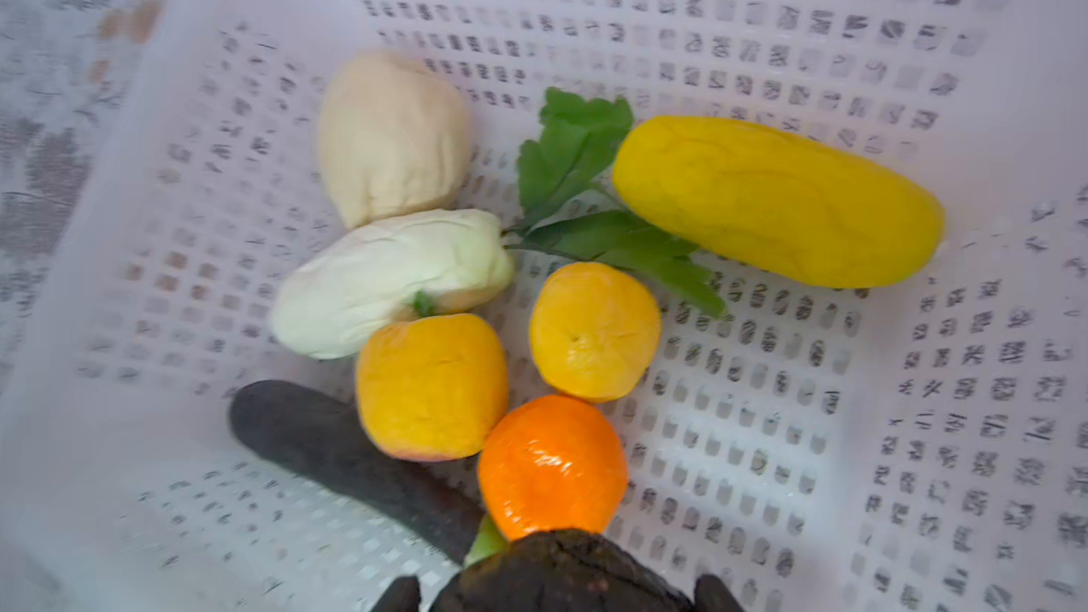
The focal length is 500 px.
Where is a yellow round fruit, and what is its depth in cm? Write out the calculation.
Position in the image: (593, 329)
Edges: (572, 396), (615, 269)
Size in the image = √((615 − 572)² + (396 − 269)²) = 134 px
Physical size ≈ 5.0 cm
Depth = focal length × physical size / size in the image = 500 × 5.0 / 134 = 18.7 cm
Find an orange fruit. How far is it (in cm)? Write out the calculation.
Position in the image: (554, 455)
Edges: (478, 472), (625, 459)
Size in the image = √((625 − 478)² + (472 − 459)²) = 148 px
Physical size ≈ 5.8 cm
Depth = focal length × physical size / size in the image = 500 × 5.8 / 148 = 19.6 cm
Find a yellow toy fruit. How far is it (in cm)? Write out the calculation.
Position in the image: (795, 207)
Edges: (620, 148), (932, 254)
Size in the image = √((932 − 620)² + (254 − 148)²) = 330 px
Physical size ≈ 12.0 cm
Depth = focal length × physical size / size in the image = 500 × 12.0 / 330 = 18.2 cm
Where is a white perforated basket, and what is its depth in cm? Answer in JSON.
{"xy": [956, 464], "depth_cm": 14.9}
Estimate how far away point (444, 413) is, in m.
0.19
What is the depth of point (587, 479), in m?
0.18
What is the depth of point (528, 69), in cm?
23.7
